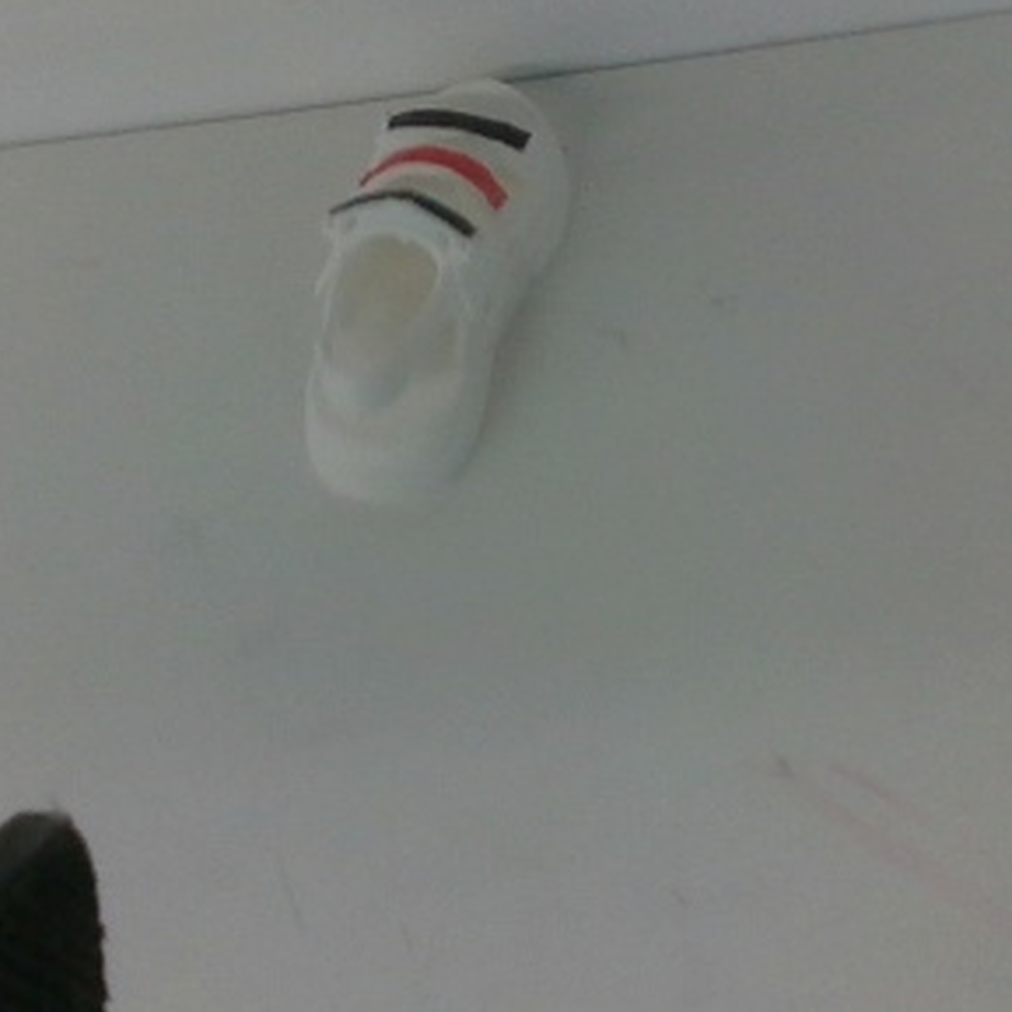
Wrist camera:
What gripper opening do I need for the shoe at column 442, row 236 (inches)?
Just about 2.0 in.
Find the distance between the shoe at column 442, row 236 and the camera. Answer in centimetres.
The camera is 40.3 cm from the shoe at column 442, row 236.
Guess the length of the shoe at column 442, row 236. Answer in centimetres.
around 12.5 cm
